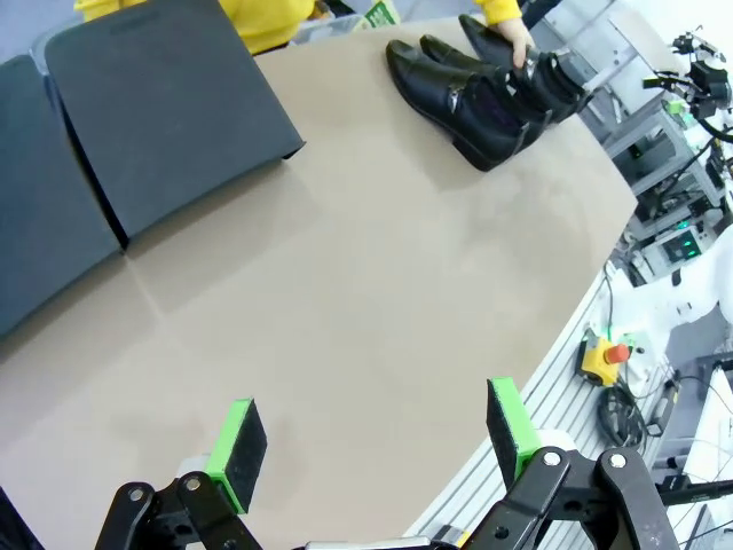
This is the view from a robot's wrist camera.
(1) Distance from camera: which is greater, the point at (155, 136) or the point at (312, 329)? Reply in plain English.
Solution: The point at (312, 329) is deeper.
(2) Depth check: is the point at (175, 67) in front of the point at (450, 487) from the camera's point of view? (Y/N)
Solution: Y
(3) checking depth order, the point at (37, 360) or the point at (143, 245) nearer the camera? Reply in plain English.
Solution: The nearer one is the point at (37, 360).
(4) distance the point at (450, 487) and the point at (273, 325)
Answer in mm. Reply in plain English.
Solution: 387 mm
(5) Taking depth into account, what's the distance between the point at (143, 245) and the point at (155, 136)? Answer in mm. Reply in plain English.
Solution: My estimate is 114 mm.
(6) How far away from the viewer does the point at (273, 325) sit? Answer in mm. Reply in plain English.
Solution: I'd estimate 421 mm.
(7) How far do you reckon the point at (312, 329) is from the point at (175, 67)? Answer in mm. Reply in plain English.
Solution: 318 mm or so.
